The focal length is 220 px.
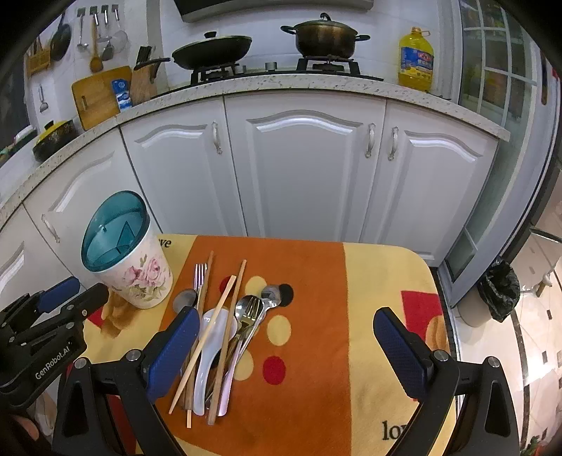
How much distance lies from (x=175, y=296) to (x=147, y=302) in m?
0.047

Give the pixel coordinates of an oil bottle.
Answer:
(416, 59)

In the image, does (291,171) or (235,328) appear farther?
(291,171)

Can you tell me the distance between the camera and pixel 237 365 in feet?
0.742

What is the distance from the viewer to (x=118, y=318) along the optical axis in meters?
0.263

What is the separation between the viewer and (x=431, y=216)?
65.9 centimetres

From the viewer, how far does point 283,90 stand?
451 mm

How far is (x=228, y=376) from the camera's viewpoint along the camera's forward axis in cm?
21.1

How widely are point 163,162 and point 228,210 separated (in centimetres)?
31.7

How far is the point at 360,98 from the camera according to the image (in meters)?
0.433

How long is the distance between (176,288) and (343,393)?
276mm

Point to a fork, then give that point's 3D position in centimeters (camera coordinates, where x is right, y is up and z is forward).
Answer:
(200, 275), at (-12.5, -4.0, 31.0)

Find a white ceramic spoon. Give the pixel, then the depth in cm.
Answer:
(210, 336), 24.1 cm

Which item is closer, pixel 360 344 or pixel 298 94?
pixel 360 344

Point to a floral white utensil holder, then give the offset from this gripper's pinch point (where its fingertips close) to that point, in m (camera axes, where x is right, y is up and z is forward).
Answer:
(137, 277), offset (-0.186, 0.001, 0.099)

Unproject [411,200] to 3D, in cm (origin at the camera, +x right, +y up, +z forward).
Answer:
(43.6, 16.4, 63.3)

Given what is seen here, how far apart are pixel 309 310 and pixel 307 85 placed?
1.655ft

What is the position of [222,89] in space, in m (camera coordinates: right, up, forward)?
(-0.159, 0.422, 0.442)

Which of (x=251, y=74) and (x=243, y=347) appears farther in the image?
(x=251, y=74)

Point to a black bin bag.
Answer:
(498, 291)

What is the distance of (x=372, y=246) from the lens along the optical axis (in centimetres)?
34.5

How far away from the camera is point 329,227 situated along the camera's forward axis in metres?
0.783
